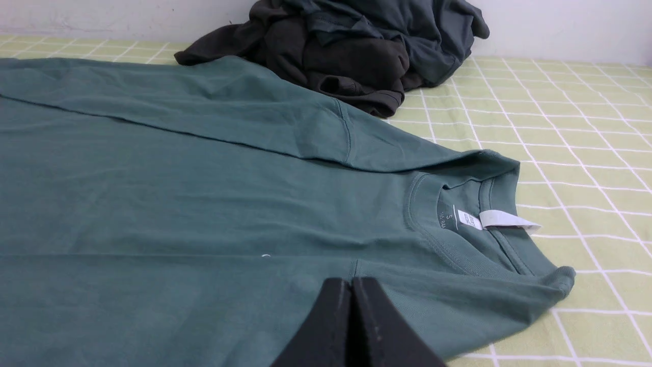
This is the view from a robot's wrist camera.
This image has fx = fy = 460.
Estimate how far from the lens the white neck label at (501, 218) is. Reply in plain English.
392 millimeters, roughly.
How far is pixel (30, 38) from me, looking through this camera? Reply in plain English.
It's roughly 743 millimeters from the lens.
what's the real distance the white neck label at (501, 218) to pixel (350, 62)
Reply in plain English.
~280 millimeters
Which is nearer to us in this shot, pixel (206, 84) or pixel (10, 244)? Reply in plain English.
It looks like pixel (10, 244) is nearer.
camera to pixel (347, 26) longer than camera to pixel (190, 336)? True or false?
True.
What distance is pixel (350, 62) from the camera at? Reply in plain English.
Somewhere near 567 millimeters.
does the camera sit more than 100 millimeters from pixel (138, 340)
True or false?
True.
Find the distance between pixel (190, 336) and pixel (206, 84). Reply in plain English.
roughly 370 millimeters
